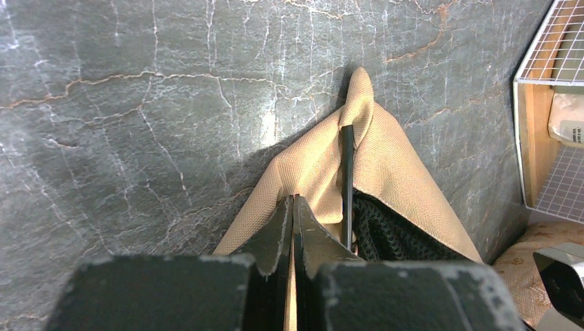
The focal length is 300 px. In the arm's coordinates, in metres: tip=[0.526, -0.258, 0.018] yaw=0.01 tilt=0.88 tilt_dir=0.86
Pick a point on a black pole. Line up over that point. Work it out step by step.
Black pole: at (347, 129)
Where the gripper would land: (286, 199)
Error right in the image ~ 0.031 m
Error up in the image ~ 0.036 m
Image right, in the arm's axes = (cos(yaw), sin(yaw)) = (cos(0.01), sin(0.01)) = (1.000, 0.010)
Image up, in the arm's axes = (-sin(yaw), cos(yaw)) = (-0.010, 1.000)
Move = error right * image right + error up * image up = 0.031 * (1.000, 0.010) + 0.036 * (-0.010, 1.000) = (0.031, 0.036) m
Target = tip + move = (0.526, -0.258) + (0.031, 0.036) = (0.557, -0.222) m
Distance to move = sqrt(0.031**2 + 0.036**2) = 0.048 m
Lined up before the move (within 0.02 m)? 0.048 >= 0.02, so no
